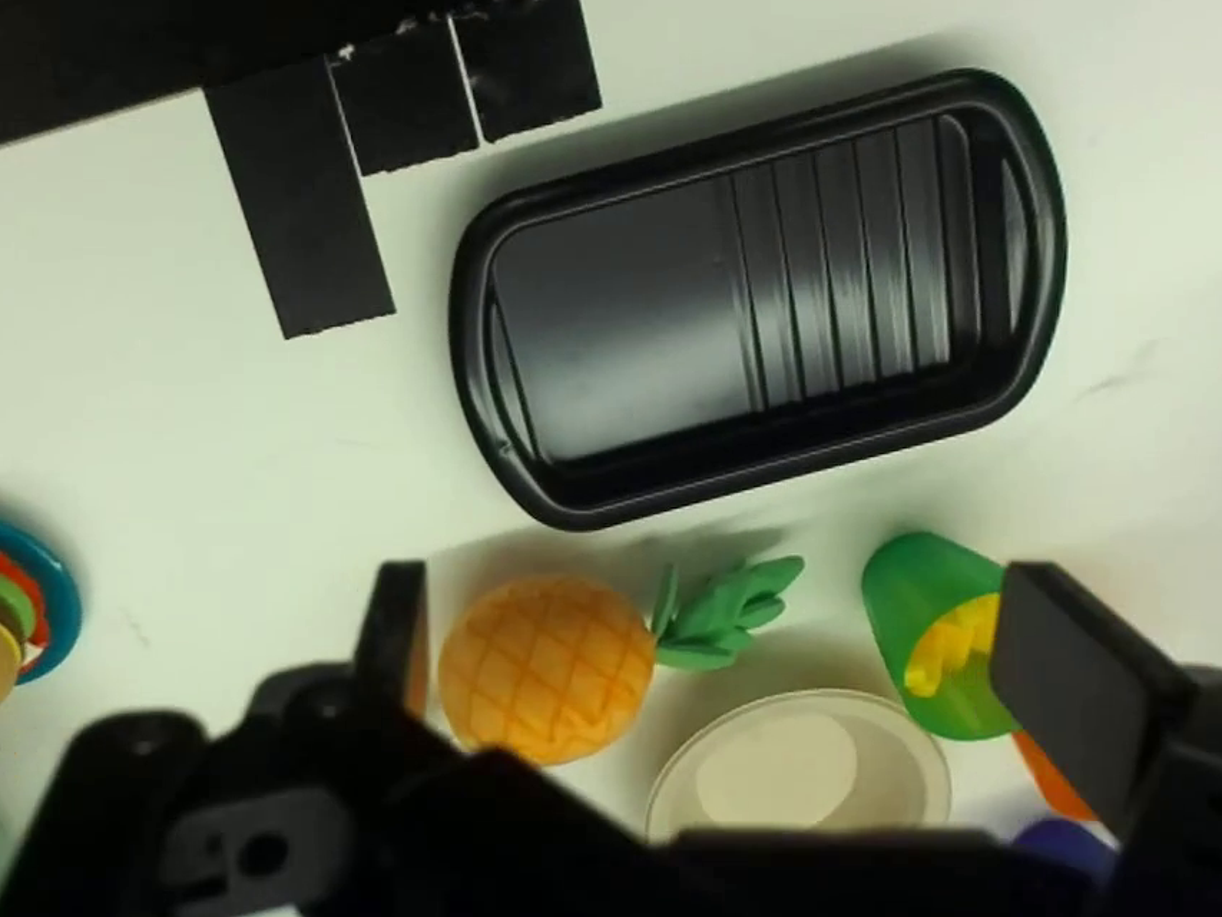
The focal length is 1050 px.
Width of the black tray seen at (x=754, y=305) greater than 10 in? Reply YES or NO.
NO
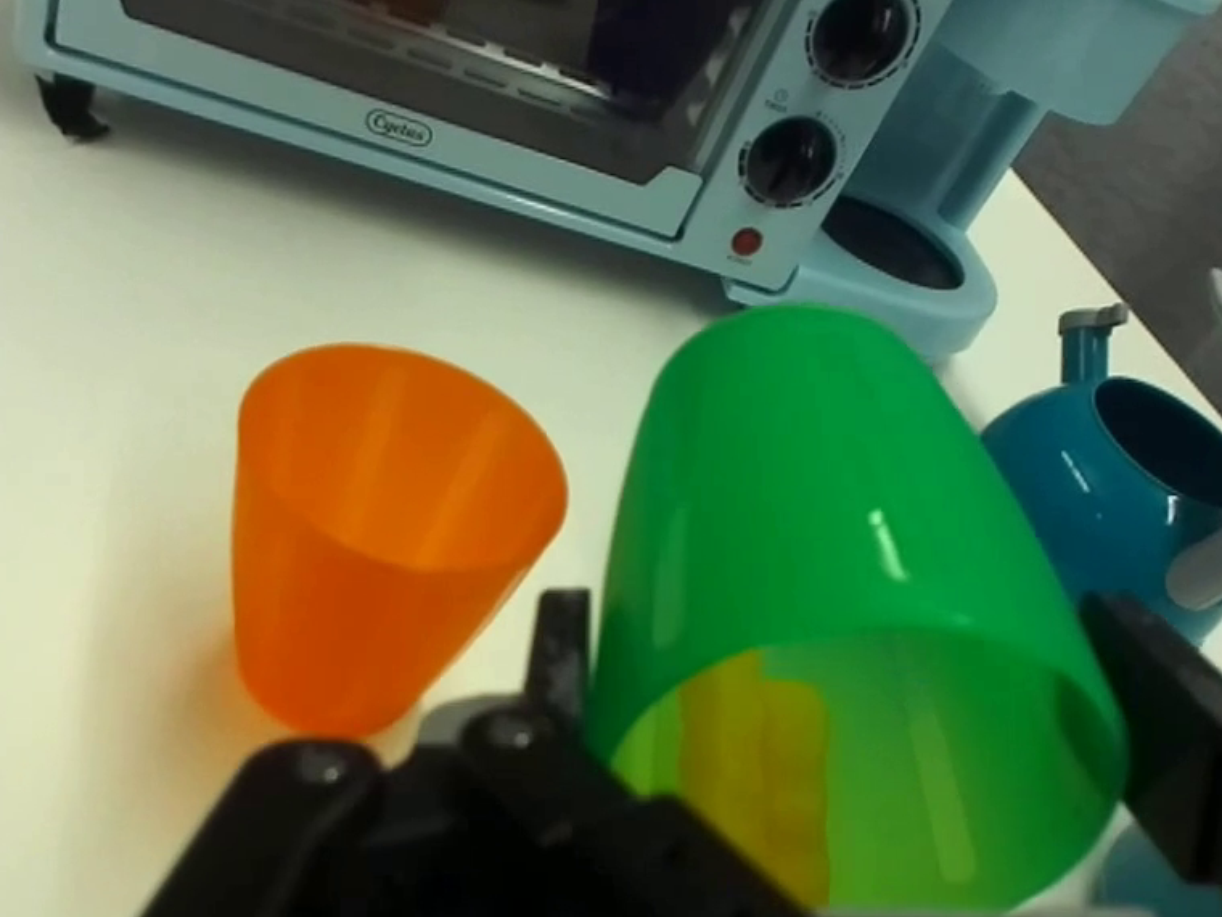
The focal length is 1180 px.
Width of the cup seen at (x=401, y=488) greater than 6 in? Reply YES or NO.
NO
